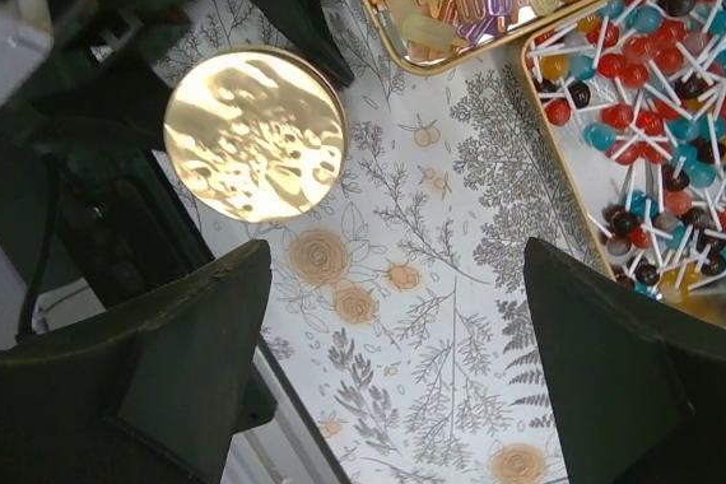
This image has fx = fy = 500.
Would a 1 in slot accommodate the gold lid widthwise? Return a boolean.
False

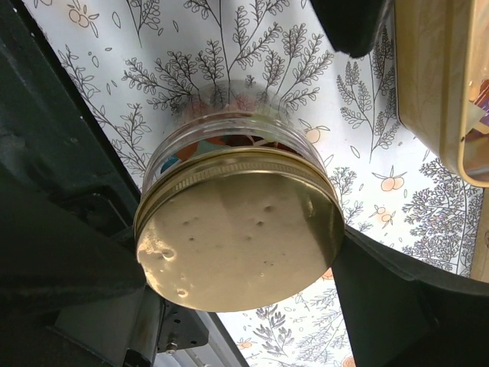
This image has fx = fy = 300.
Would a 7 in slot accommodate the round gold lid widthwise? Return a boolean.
True

